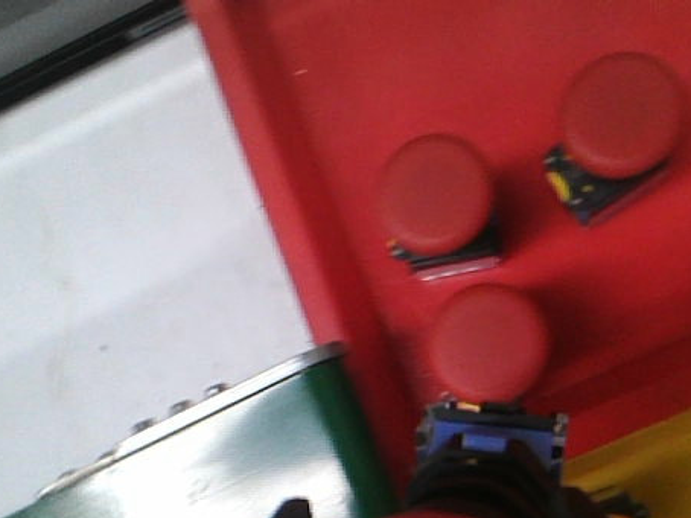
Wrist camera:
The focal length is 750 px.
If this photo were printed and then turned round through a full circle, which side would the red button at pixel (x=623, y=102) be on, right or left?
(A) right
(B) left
A
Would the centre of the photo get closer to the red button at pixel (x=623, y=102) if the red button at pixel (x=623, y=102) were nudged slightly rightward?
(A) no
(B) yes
A
